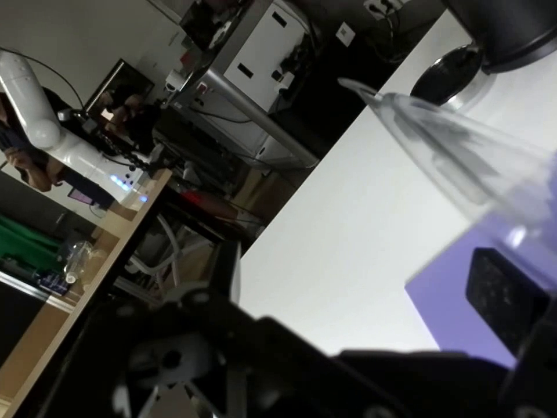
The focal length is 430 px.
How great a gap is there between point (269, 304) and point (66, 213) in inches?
163.57

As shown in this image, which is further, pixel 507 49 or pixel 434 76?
pixel 434 76

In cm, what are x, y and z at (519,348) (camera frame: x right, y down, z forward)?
(7.3, 4.2, 13.0)

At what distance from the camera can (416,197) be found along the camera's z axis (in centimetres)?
44.9

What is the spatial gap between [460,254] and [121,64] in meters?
3.40

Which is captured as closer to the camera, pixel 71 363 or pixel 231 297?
pixel 71 363

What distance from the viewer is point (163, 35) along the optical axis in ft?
11.10

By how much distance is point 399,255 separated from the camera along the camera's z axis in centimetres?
42.3

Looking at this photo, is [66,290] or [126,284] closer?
[66,290]

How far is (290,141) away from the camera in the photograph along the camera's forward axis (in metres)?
1.86

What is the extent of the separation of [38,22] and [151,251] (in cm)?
202.8

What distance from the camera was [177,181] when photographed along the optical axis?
1.49 m

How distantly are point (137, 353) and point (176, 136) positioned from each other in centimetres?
296.8

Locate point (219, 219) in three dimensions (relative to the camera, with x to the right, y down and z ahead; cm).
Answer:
(-22.2, 3.8, 159.8)

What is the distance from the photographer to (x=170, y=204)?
151.8 centimetres

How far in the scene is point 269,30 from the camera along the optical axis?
5.684 ft

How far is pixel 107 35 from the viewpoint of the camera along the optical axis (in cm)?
326.0

